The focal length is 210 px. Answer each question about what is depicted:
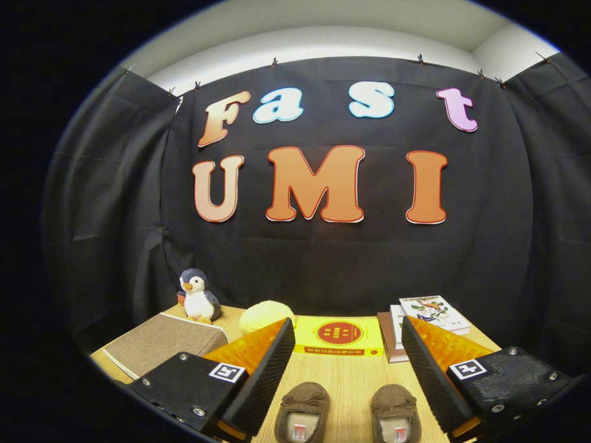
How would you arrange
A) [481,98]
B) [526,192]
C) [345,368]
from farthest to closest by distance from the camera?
[481,98]
[526,192]
[345,368]

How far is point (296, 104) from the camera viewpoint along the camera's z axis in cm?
76.7

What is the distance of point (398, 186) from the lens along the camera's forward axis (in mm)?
665

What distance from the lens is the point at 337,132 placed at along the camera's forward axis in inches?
28.21

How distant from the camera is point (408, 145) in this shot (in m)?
0.645

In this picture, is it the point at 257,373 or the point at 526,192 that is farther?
the point at 526,192

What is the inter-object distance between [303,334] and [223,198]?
26.67 inches

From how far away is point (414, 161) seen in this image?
0.644 metres

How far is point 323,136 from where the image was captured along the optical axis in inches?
28.85

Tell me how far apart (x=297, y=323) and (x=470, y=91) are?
130.3 cm

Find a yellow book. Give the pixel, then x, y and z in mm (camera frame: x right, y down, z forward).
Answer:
(338, 336), at (101, 360, 495)

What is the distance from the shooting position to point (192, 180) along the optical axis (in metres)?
0.964

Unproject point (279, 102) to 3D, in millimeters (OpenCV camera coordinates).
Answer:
(-107, -586, 794)

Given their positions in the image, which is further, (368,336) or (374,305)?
(374,305)

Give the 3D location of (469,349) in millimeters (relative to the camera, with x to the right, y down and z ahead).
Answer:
(85, 79, 63)

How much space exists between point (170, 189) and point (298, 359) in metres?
1.064

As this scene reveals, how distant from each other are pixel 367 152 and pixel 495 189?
542mm

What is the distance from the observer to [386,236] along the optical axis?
682 mm
